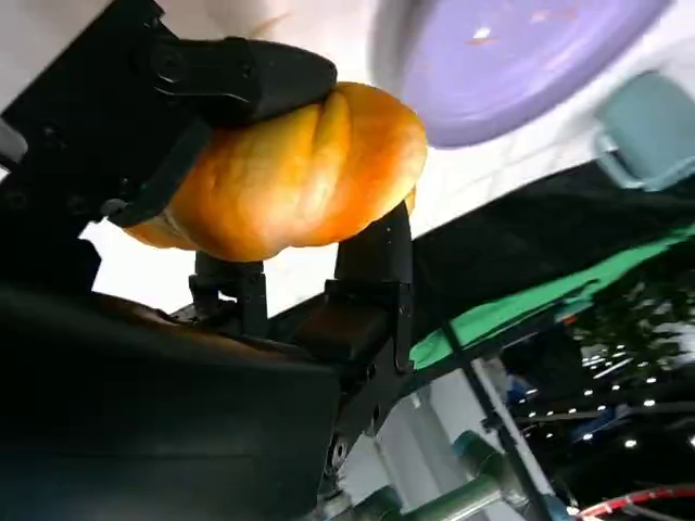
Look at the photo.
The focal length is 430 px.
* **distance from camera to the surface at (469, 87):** 27.7 centimetres
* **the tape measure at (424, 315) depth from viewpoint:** not in frame
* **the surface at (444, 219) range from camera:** 51.7 centimetres
